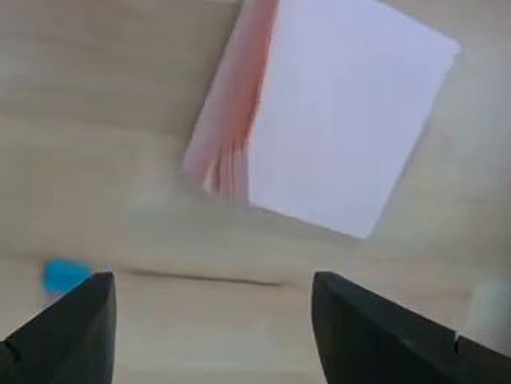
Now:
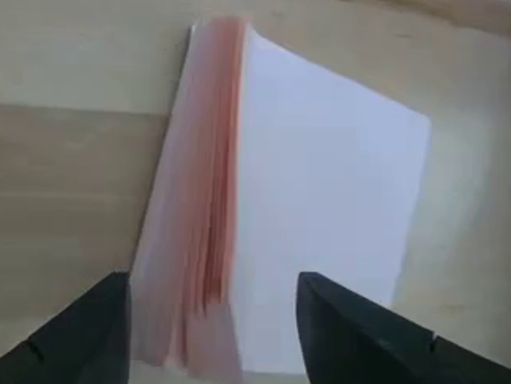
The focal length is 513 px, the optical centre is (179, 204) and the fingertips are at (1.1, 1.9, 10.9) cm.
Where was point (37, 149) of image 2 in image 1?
[166, 20]
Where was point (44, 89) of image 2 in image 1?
out of view
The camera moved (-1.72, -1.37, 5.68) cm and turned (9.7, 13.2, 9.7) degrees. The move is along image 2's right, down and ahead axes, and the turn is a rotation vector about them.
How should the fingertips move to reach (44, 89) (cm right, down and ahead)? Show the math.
Match in image 1: out of view, so can't triangulate
Estimated depth ≈ 10.6 cm
Right of the camera = (x − centre x) × depth / focal length = (44 − 179) × 10.6 / 513 = -2.8 cm
Down from the camera = (y − centre y) × depth / focal length = (89 − 204) × 10.6 / 513 = -2.4 cm
From the fingertips = (right, down, depth) − fingertips = (-2.8, -2.4, 10.6) − (1.1, 1.9, 10.9) = (-3.9, -4.3, -0.3) cm
Between the fingers? no
